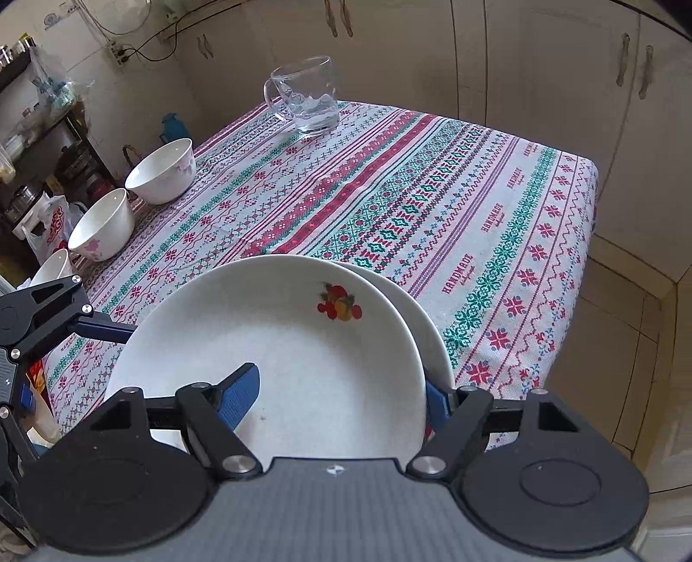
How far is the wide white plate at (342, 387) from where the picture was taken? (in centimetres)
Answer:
Somewhere near 15.2 cm.
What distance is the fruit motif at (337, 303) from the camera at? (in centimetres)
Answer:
Looks like 16.5 cm.
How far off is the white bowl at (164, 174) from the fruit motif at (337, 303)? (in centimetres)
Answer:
About 31.7 cm.
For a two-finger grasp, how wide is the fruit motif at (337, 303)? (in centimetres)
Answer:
Maybe 1.5 cm.
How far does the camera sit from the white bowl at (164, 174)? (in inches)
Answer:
Its depth is about 13.4 in.
